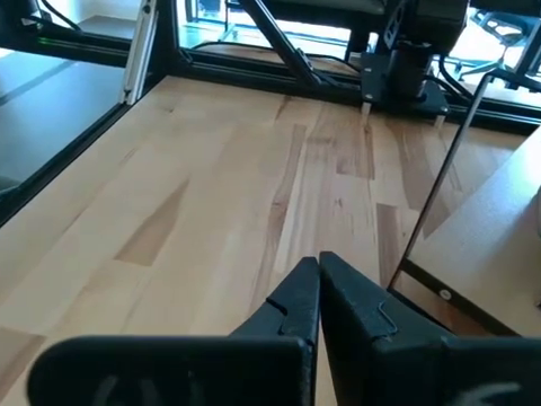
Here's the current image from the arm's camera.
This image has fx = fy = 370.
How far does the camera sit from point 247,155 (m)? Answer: 0.422
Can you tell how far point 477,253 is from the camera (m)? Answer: 0.265
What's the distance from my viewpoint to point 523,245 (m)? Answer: 0.275
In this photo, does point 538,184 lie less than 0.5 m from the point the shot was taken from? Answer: Yes
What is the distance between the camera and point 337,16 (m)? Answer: 0.846
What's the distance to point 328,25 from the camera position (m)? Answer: 0.858
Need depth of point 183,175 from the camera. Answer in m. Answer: 0.383
